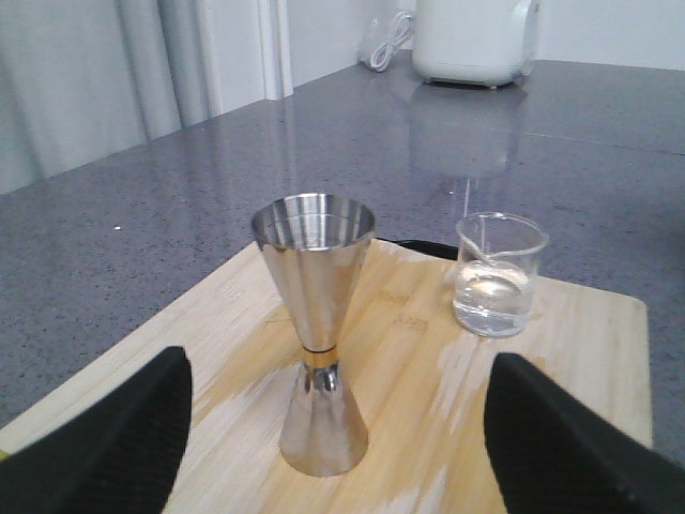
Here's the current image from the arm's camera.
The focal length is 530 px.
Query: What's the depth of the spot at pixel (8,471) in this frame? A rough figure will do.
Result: Approx. 7 cm.
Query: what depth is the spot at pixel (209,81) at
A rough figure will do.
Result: Approx. 78 cm.
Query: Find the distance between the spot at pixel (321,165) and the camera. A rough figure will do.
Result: Approx. 61 cm.
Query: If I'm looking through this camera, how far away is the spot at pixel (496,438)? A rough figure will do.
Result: Approx. 11 cm.
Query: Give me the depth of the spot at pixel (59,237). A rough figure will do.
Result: Approx. 46 cm.
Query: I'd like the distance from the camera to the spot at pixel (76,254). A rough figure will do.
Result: Approx. 43 cm.
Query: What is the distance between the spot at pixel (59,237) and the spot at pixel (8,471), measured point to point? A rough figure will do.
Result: Approx. 44 cm.
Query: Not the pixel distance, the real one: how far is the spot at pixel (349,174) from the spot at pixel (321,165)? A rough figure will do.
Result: Approx. 4 cm.
